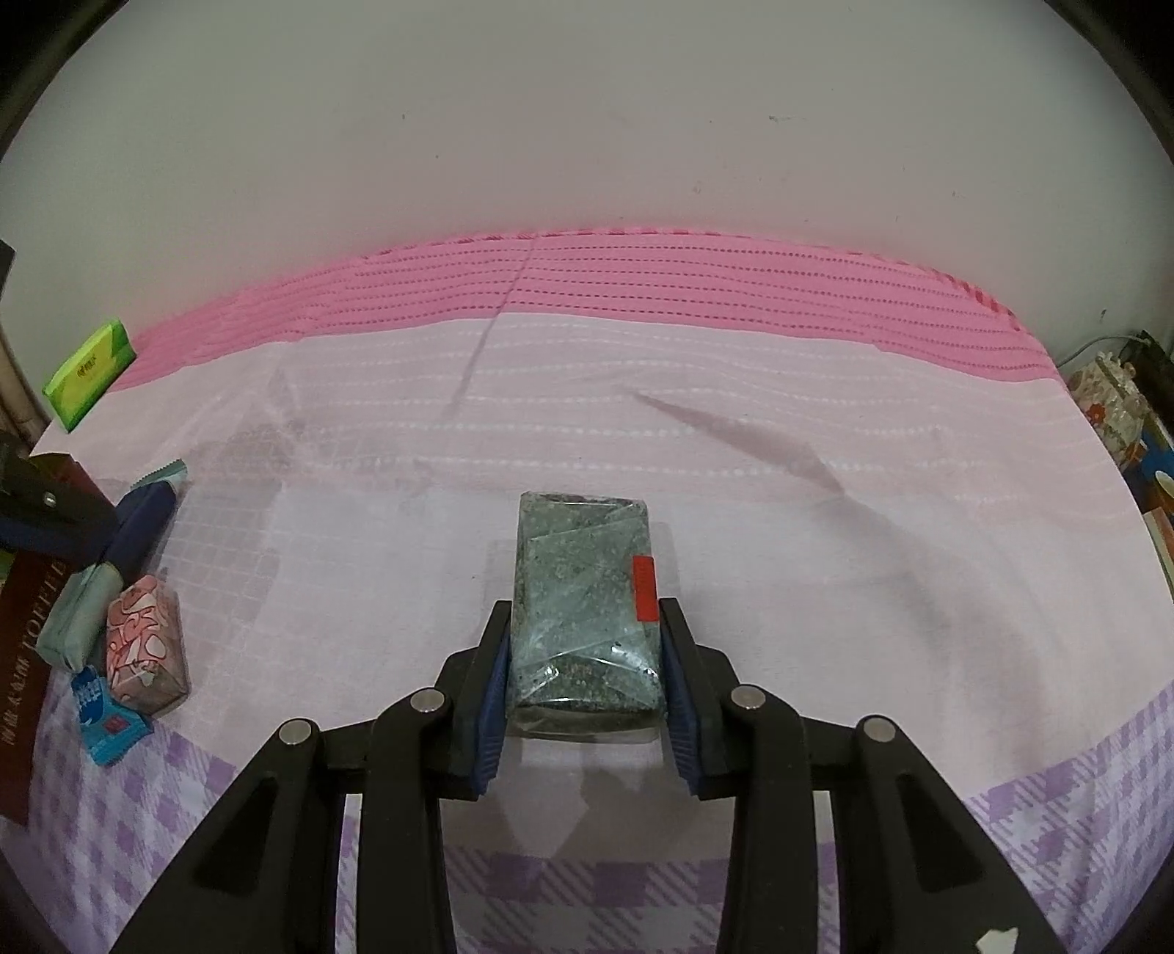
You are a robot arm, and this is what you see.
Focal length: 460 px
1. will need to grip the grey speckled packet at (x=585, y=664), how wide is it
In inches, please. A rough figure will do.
Approx. 1 in.
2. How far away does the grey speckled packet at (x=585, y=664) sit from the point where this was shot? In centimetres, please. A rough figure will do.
Approx. 10 cm.
